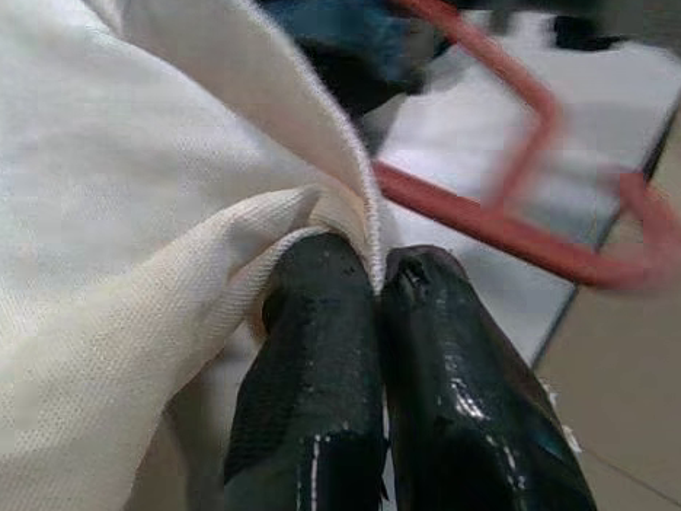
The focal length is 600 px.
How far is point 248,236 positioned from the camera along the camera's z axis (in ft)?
0.288

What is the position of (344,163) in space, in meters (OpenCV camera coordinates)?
(0.001, -0.015, 0.094)

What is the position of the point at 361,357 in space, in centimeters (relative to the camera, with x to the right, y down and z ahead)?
(0.2, 1.1, 6.6)

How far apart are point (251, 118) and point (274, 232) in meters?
0.026

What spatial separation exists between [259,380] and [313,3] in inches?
10.16

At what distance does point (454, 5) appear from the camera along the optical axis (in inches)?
6.93

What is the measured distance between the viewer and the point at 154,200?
0.107 m

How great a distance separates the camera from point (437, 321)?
70 mm

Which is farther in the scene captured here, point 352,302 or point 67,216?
point 67,216

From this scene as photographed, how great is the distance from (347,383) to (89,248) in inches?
2.65

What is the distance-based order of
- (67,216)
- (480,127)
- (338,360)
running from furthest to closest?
1. (480,127)
2. (67,216)
3. (338,360)

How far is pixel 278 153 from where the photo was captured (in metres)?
0.099

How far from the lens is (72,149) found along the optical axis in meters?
0.118

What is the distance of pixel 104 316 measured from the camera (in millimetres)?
77

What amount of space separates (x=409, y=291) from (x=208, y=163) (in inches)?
1.80

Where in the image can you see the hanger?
(492, 206)

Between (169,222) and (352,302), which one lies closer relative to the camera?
(352,302)

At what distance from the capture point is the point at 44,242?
0.360 feet
